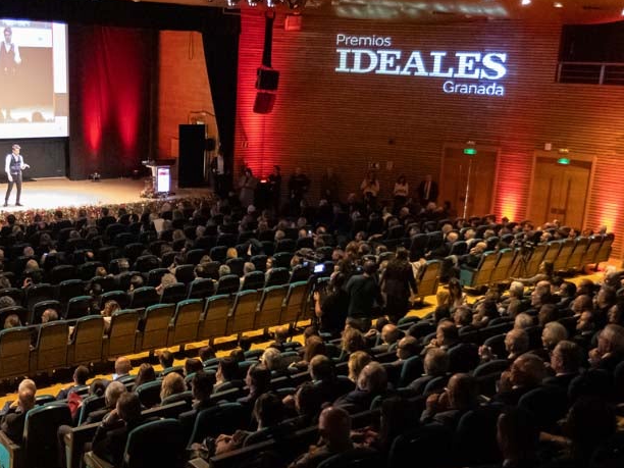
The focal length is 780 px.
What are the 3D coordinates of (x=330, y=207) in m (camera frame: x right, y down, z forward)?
(0.41, -0.61, 18.43)

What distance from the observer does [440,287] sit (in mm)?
11972

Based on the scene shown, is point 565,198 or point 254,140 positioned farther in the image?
point 254,140

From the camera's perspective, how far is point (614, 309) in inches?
308

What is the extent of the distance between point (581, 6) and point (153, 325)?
9.72 meters

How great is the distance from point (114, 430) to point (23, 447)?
51.9 inches

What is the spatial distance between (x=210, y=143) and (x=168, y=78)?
288cm

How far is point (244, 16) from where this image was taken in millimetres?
21499

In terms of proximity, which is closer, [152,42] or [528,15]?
[528,15]

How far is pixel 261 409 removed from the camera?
4.98 m

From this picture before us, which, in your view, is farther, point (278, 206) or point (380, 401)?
point (278, 206)

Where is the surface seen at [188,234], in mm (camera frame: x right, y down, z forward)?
(-2320, 1, 14333)

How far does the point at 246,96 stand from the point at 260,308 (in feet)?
40.7

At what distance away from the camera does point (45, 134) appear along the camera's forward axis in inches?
848

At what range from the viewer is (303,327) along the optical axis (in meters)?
12.0

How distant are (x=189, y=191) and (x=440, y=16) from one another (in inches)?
326

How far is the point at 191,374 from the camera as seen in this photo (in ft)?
22.3

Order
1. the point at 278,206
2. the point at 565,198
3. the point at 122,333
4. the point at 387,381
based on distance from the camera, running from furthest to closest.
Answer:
the point at 278,206, the point at 565,198, the point at 122,333, the point at 387,381

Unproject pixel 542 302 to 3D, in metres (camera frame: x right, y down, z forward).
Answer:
(2.61, 0.79, 9.23)

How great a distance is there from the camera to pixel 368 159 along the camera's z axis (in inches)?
821

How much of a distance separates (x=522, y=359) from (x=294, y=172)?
1618 cm

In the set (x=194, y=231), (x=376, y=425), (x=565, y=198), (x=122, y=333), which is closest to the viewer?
(x=376, y=425)

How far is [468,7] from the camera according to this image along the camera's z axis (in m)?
15.8
